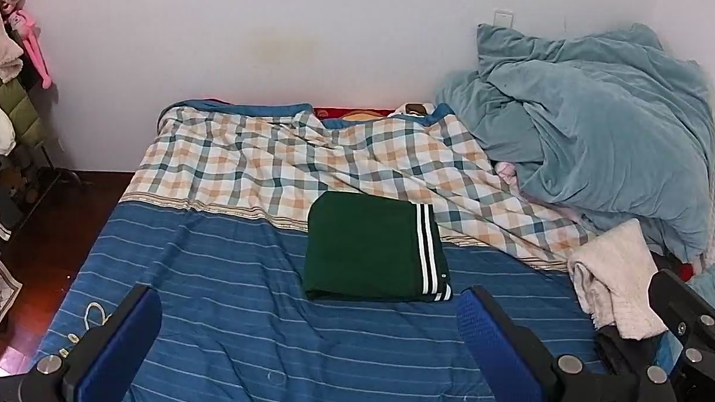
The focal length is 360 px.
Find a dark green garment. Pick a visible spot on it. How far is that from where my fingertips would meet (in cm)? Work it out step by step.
Where the fingertips would meet: pixel (306, 274), depth ≈ 13.1 cm
Dark green garment: pixel (373, 247), depth ≈ 78.9 cm
Ahead = object depth - fingertip depth = 78.9 - 13.1 = 65.8 cm
Right of the fingertips ≈ 14.8 cm
Down from the fingertips ≈ 11.5 cm
Total distance = √(ahead² + right² + down²) = √(65.8² + 14.8² + 11.5²) = 68.4 cm
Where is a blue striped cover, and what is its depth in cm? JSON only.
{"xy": [305, 400], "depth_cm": 58.2}
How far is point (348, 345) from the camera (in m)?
0.669
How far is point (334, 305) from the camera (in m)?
0.744
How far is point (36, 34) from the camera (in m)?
1.217
